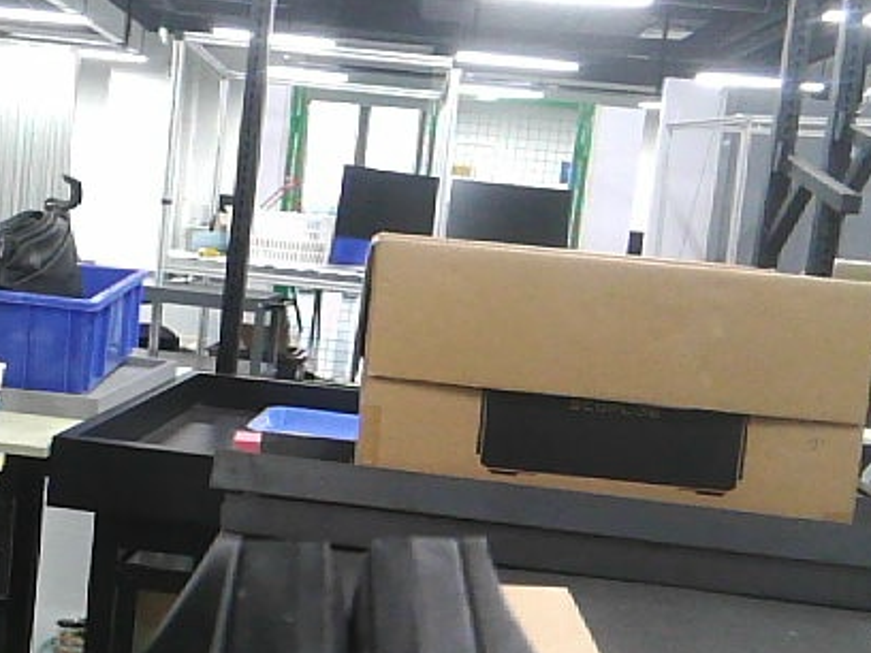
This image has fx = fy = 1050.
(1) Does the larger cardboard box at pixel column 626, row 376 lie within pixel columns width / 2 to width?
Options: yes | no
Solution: yes
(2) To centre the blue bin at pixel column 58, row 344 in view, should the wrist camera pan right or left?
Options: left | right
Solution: left
